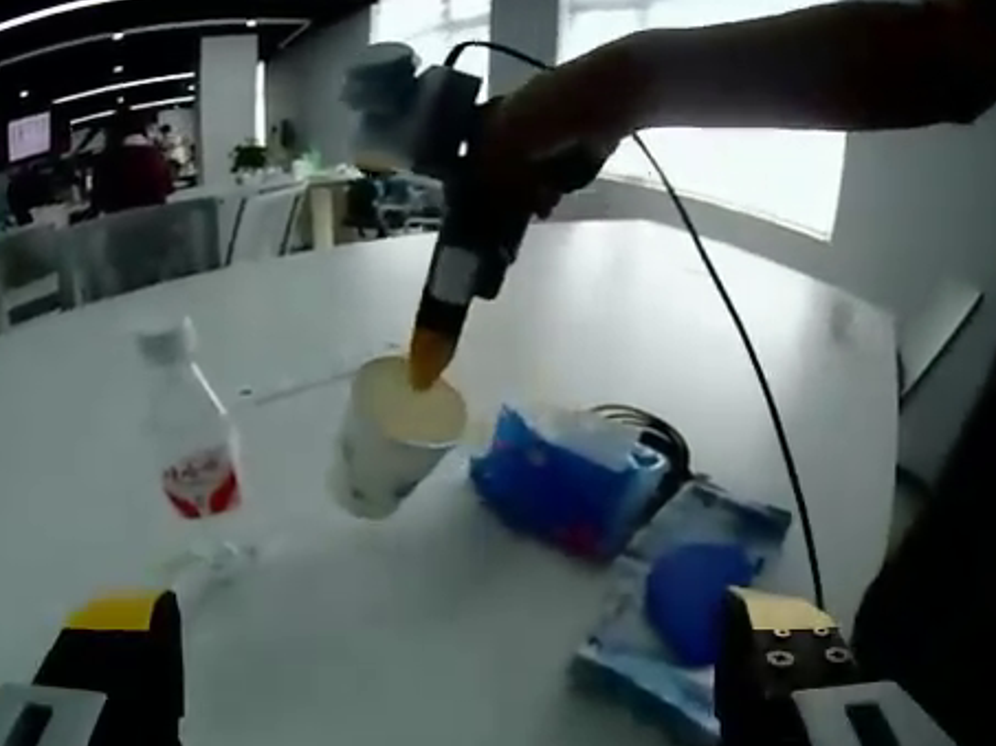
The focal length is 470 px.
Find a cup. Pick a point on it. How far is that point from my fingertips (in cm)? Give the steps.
Where the fingertips would meet: at (463, 555), depth: about 12.4 cm
Cup: at (390, 439), depth: about 23.7 cm
Ahead = object depth - fingertip depth = 23.7 - 12.4 = 11.3 cm
Right of the fingertips: about -4.0 cm
Down from the fingertips: about -1.8 cm
Straight-line distance = sqrt(ahead^2 + right^2 + down^2) = sqrt(11.3^2 + (-4.0)^2 + (-1.8)^2) = 12.1 cm
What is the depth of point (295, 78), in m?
4.819
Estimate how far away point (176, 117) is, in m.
4.161
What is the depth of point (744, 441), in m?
0.443
